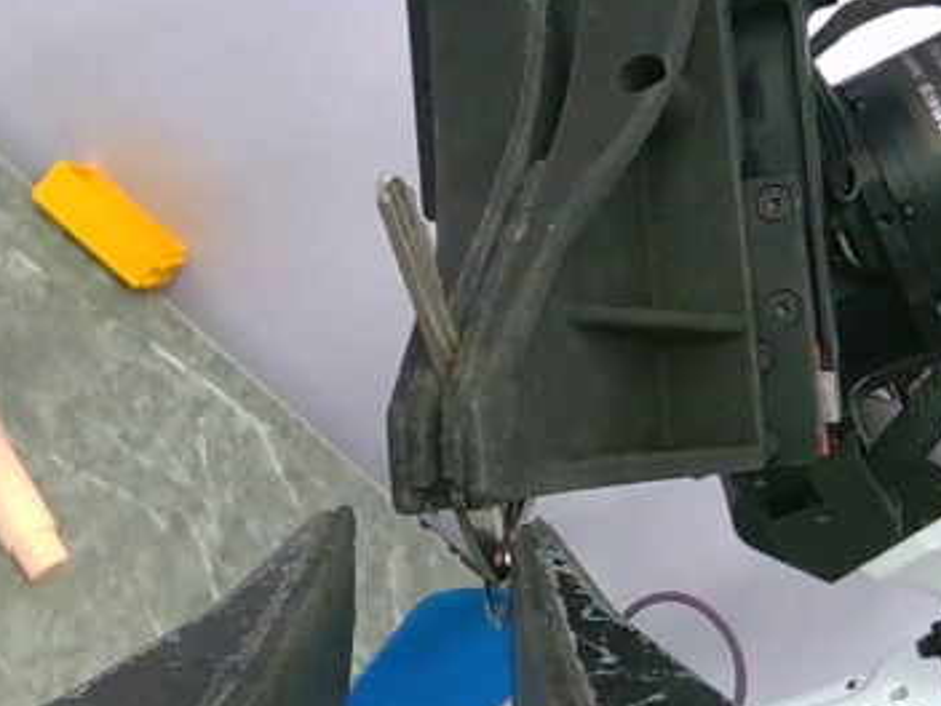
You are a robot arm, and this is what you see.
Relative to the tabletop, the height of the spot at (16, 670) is 0 centimeters.
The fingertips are 48 centimeters off the tabletop.
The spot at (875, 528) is 44 centimeters above the tabletop.
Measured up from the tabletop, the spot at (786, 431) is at 49 centimeters.
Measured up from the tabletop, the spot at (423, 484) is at 49 centimeters.
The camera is 58 centimeters above the tabletop.
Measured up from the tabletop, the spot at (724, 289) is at 50 centimeters.
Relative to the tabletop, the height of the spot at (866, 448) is 45 centimeters.
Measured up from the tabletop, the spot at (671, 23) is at 52 centimeters.
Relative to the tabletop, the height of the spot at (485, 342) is 50 centimeters.
